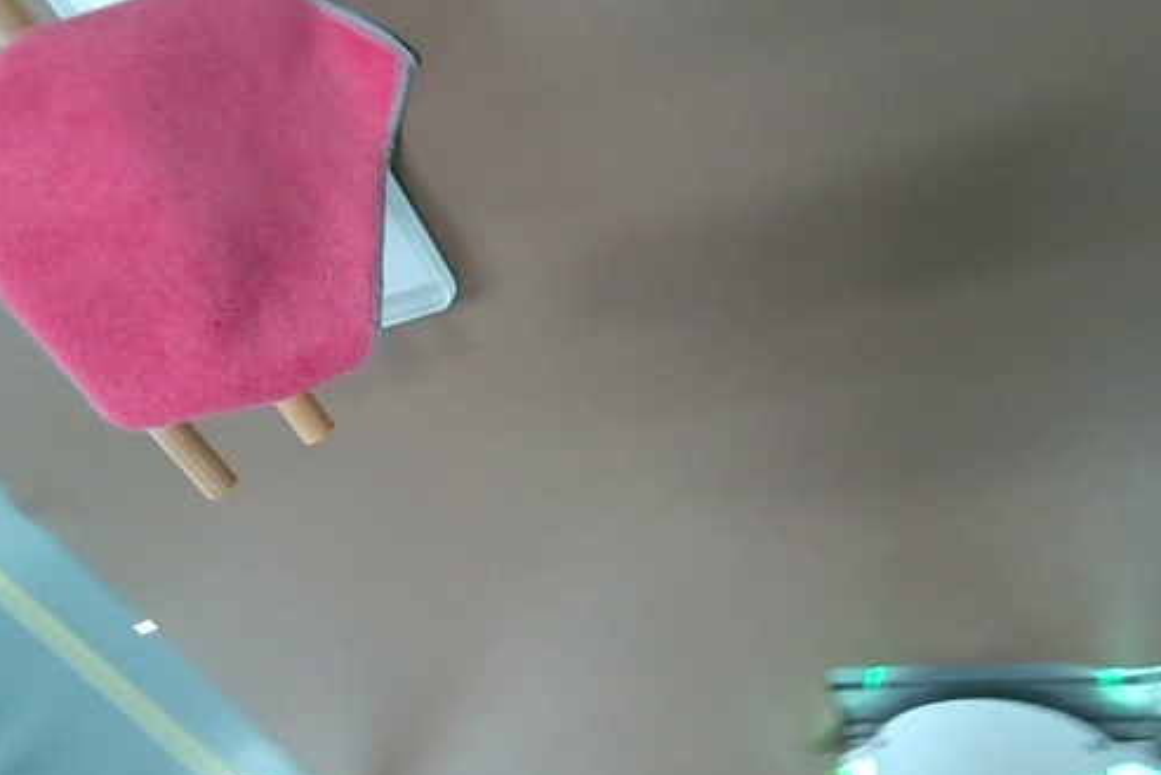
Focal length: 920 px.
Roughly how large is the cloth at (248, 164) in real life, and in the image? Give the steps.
Real size ≈ 18.3 cm
Endpoints: (7, 310), (412, 66)
Size in the image = √((412 − 7)² + (310 − 66)²) = 473 px
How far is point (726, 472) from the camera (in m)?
0.477
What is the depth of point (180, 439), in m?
0.375
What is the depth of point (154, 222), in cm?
32.5
